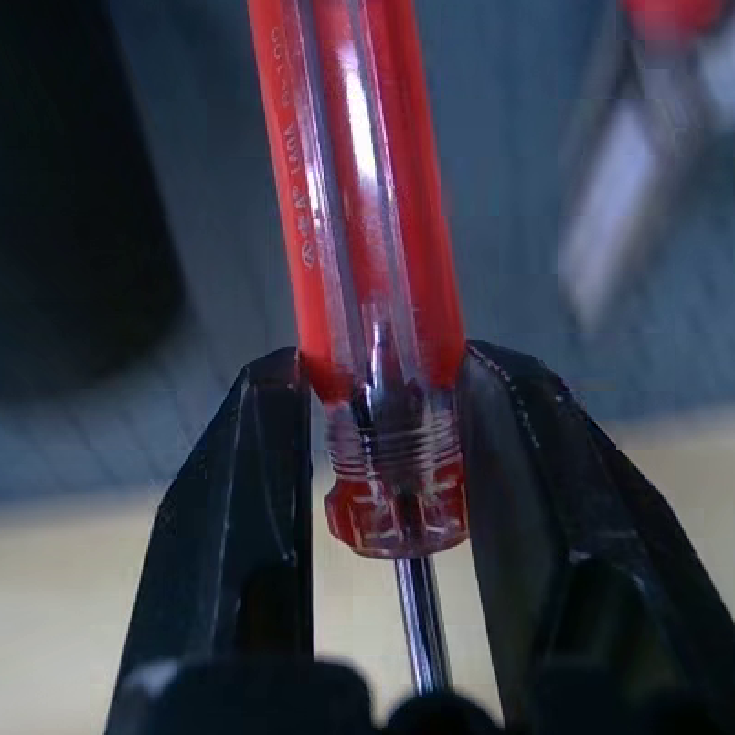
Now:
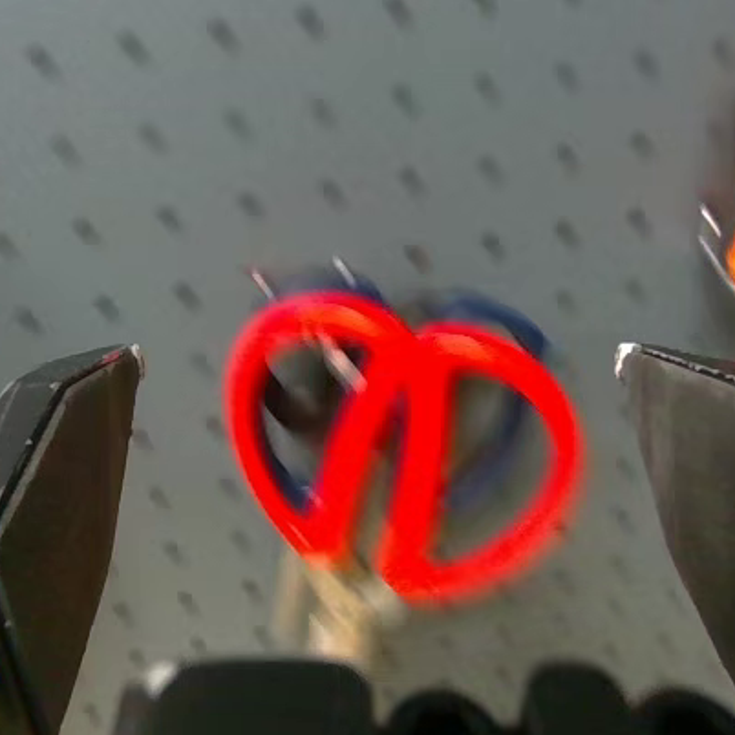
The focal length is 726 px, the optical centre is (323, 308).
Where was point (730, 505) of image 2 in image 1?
on the gripper
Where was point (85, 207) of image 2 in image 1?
out of view
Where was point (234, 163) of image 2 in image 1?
out of view
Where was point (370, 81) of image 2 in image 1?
out of view
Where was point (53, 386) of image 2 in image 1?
on the gripper
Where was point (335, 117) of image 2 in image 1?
out of view
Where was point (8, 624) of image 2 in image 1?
on the gripper
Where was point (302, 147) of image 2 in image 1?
out of view
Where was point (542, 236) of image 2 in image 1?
out of view
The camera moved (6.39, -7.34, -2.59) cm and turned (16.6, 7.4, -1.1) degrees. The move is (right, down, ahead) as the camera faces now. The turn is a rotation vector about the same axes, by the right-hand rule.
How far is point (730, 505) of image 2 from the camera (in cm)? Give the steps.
In image 1: it moves with the camera, so can't triangulate
Depth by eye ≈ 8.2 cm
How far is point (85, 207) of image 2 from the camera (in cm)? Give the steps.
In image 1: out of view, so can't triangulate
Depth by eye ≈ 20.3 cm
